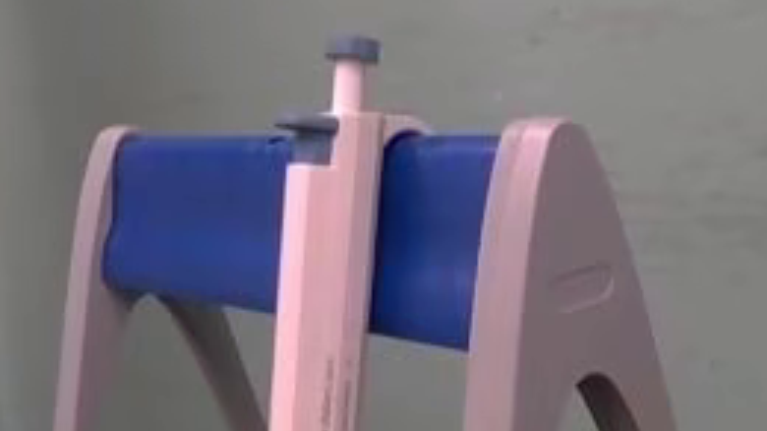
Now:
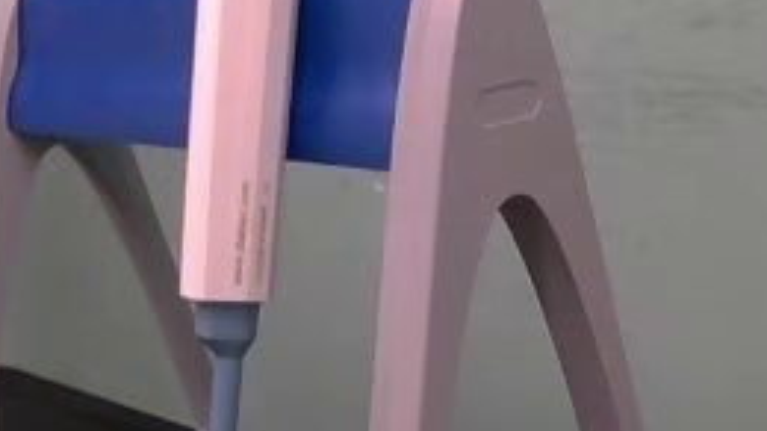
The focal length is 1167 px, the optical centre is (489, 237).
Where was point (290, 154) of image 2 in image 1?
[372, 329]
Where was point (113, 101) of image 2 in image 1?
[202, 263]
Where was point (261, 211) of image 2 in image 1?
[344, 385]
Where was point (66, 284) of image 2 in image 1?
[148, 392]
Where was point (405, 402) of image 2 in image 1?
out of view
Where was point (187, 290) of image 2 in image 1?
out of view
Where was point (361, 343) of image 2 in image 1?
out of view
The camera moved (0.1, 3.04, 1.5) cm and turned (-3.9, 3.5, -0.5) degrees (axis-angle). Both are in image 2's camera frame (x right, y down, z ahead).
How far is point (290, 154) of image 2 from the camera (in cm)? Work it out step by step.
In image 1: (372, 329)
Lens distortion: small
Without the rotation = (372, 329) rotated by (3.9, -3.5, 0.5) degrees = (299, 248)
Shift in y = 248 - 154 = 94 px
Pixels from centre = 248 - 237 = 11 px
Depth = (focal length * move down - pixels from centre * move ahead) / shift = (1167 * 3.04 - 11 * 1.5) / 94 = (3547.68 - 16.5) / 94 = 3531.18 / 94 = 37.6 cm
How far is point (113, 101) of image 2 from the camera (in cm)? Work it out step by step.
In image 1: (202, 263)
Lens distortion: small
Without the rotation = (202, 263) rotated by (3.9, -3.5, 0.5) degrees = (125, 180)
Shift in y = 180 - 101 = 79 px
Pixels from centre = 180 - 237 = -57 px
Depth = (focal length * move down - pixels from centre * move ahead) / shift = (1167 * 3.04 - (-57) * 1.5) / 79 = (3547.68 - (-85.5)) / 79 = 3633.18 / 79 = 46.0 cm
